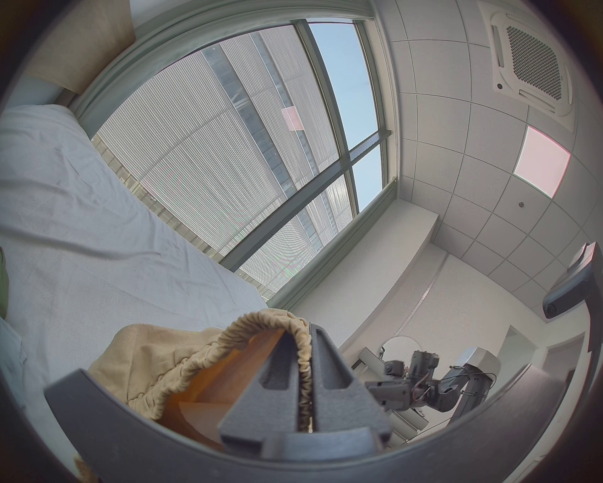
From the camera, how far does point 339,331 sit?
5.748 feet

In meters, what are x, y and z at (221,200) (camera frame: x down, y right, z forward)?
(-0.316, -0.600, 1.149)

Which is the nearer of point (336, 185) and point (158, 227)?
point (158, 227)

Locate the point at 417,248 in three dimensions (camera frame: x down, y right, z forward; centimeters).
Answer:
(9.3, 164.9, 198.2)

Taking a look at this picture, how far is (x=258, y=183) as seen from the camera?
1274mm

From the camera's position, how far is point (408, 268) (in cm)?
207.6

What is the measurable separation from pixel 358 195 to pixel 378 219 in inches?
24.12

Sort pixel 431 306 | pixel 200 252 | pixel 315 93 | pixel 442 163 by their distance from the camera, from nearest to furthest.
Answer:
pixel 200 252 → pixel 315 93 → pixel 442 163 → pixel 431 306

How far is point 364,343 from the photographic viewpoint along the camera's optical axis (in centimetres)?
216.6

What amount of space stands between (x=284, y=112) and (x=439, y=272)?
322.2cm

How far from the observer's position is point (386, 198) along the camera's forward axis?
236.8cm

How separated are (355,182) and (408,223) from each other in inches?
43.04

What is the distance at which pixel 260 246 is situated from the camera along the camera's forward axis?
4.626ft

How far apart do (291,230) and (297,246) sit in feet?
0.811

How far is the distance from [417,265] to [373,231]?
1.123 meters

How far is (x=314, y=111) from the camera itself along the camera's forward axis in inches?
48.76

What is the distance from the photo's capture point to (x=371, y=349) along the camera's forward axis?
2080mm

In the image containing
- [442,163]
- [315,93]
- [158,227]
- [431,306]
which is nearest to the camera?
[158,227]

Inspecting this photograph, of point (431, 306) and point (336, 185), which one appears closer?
point (336, 185)

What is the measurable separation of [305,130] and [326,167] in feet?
1.554

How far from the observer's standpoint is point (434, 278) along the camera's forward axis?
7.415 ft

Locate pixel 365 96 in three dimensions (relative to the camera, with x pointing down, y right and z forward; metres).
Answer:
(-1.714, 0.764, 1.445)
